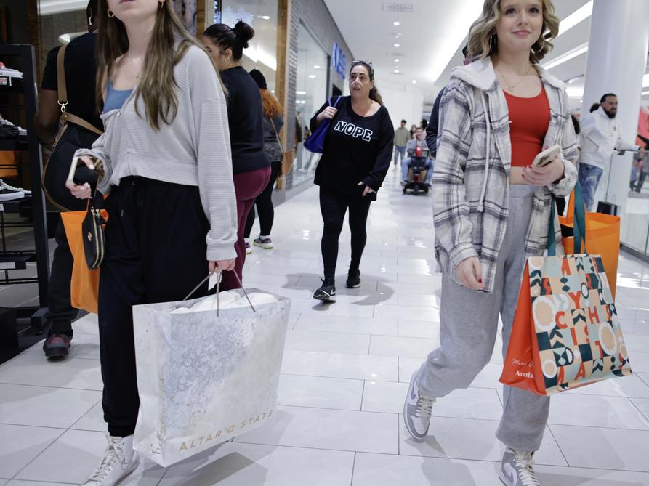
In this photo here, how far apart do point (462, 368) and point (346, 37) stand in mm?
17191

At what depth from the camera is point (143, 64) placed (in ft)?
5.24

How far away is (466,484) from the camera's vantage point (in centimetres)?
192

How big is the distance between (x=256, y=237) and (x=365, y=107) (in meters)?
2.47

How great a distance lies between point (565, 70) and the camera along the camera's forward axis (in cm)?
1968

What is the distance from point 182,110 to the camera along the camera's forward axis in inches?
63.0

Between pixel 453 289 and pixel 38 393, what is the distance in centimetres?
181

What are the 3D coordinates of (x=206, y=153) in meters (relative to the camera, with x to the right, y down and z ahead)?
(-0.33, -0.25, 1.62)

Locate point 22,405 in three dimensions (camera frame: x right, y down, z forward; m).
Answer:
(-1.22, 0.66, 2.37)

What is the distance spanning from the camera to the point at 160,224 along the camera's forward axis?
5.48 feet

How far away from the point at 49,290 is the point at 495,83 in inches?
89.8

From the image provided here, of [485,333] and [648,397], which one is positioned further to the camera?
[648,397]

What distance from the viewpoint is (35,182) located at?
304cm

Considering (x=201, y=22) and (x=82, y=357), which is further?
(x=201, y=22)

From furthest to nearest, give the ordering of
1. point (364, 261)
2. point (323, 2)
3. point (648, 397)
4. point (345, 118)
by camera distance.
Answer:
1. point (323, 2)
2. point (364, 261)
3. point (345, 118)
4. point (648, 397)

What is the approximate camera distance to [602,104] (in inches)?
258

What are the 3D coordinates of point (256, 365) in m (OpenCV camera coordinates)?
(-0.19, 0.35, 1.66)

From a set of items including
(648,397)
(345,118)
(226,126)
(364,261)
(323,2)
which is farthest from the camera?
(323,2)

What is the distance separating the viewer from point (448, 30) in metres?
14.8

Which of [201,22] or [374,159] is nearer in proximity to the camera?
[374,159]

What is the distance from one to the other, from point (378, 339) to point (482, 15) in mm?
1966

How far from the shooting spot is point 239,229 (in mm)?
3328

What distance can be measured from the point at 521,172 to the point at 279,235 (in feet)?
16.1
